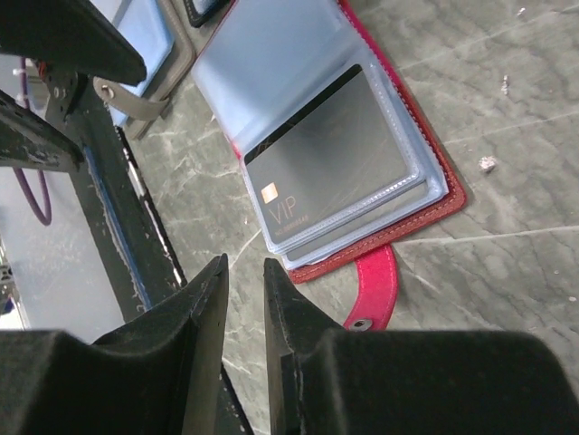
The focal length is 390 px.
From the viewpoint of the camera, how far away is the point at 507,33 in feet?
0.48

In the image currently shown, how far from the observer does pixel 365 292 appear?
0.19m

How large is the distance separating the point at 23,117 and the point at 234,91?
0.12 meters

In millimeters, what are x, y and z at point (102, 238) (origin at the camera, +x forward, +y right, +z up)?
(383, -189, -22)

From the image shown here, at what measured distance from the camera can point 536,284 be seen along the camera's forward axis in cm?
15.4

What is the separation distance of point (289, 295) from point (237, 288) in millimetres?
171

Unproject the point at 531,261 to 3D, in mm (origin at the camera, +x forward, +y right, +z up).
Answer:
(154, 90, -16)

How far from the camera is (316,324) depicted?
0.08m

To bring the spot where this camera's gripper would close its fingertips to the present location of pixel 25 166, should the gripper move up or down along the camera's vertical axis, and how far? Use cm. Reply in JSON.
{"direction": "up", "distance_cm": 3.8}

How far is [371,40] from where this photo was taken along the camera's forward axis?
0.578 ft

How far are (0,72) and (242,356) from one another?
53.7cm

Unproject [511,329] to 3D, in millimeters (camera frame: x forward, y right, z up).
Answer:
(162, 88, -44)

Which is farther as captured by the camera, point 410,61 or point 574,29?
point 410,61

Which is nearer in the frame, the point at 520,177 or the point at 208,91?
the point at 520,177

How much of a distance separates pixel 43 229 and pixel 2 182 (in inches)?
7.88

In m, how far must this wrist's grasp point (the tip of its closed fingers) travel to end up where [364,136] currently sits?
0.08

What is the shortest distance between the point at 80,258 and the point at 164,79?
26.6 cm

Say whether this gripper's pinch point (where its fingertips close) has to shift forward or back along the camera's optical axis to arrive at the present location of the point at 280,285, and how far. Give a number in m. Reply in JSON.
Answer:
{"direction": "back", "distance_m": 0.039}

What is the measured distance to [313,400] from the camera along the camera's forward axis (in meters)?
0.04

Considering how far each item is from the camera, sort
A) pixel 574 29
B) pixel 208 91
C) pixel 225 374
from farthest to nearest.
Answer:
pixel 225 374 → pixel 208 91 → pixel 574 29

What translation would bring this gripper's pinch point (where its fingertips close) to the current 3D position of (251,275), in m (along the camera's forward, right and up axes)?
(0.107, -0.008, -0.020)

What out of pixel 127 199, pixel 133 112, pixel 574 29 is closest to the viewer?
pixel 574 29

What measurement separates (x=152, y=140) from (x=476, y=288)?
0.25 metres

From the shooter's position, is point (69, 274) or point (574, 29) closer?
point (574, 29)

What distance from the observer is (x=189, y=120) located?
271mm

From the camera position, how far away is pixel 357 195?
0.18 m

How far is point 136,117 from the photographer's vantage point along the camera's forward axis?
277mm
